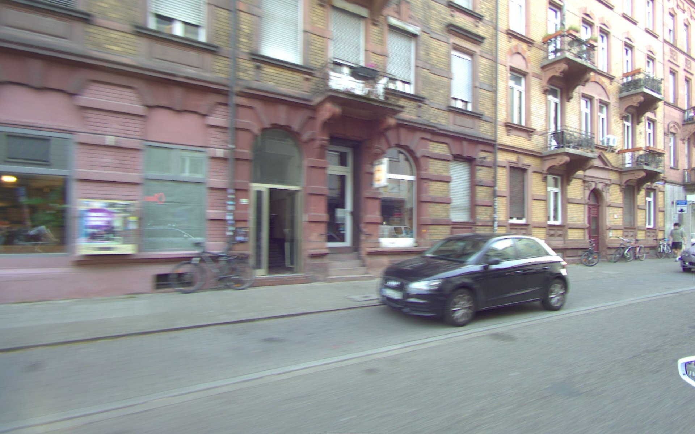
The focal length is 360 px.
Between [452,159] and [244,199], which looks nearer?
[244,199]

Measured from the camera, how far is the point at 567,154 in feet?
48.1

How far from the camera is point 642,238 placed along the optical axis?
19.3 metres

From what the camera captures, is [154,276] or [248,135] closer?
[154,276]

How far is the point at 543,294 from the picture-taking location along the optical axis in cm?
679

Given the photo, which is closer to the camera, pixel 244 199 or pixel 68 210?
pixel 68 210

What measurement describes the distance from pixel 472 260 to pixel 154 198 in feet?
21.5

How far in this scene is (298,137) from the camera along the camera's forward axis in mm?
9216

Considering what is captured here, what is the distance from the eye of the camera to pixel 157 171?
7615 mm

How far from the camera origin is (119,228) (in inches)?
274

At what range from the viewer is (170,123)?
7.81 meters

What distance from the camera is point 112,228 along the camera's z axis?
6.91 m

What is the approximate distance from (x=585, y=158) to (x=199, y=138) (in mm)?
14851

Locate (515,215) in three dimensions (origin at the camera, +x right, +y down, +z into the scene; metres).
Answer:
(6.79, -0.15, 14.65)

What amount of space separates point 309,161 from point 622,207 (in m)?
17.9

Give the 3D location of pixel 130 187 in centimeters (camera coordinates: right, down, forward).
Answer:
(-450, -62, 730)

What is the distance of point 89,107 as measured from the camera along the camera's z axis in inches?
277

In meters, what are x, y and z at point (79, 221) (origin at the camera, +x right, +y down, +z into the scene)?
(-5.05, 0.04, 6.64)

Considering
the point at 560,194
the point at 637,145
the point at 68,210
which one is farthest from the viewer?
the point at 637,145

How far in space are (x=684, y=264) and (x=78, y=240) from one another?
1950 centimetres

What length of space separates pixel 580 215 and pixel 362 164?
39.0 feet

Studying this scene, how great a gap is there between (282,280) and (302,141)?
3.46m

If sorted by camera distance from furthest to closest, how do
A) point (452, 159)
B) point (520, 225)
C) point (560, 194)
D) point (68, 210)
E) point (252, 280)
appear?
point (560, 194) > point (520, 225) > point (452, 159) > point (252, 280) > point (68, 210)
